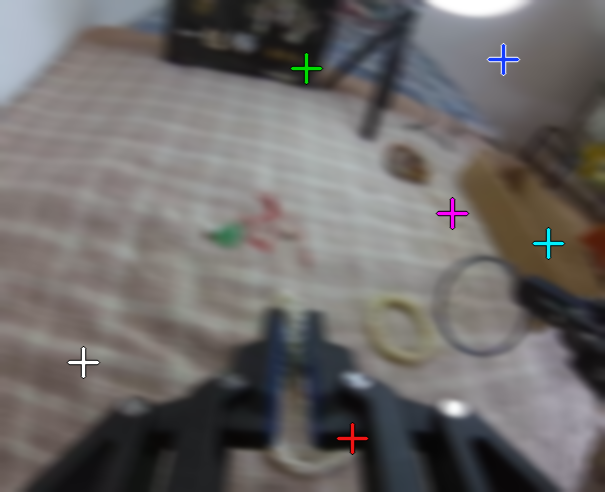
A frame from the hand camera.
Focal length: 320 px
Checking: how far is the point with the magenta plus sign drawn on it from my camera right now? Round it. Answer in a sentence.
I'd say 37 centimeters.

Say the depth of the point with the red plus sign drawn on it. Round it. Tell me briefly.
Looks like 7 centimeters.

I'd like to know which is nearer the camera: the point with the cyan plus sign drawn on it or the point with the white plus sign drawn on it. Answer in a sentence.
The closer one is the point with the white plus sign drawn on it.

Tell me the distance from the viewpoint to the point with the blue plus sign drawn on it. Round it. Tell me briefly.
138 centimeters.

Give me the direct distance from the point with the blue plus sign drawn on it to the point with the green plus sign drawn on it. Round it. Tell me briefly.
Looks like 177 centimeters.

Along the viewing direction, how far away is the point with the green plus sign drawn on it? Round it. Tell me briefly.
Close to 42 centimeters.

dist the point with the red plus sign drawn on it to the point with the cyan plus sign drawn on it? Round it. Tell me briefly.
Estimated: 52 centimeters.

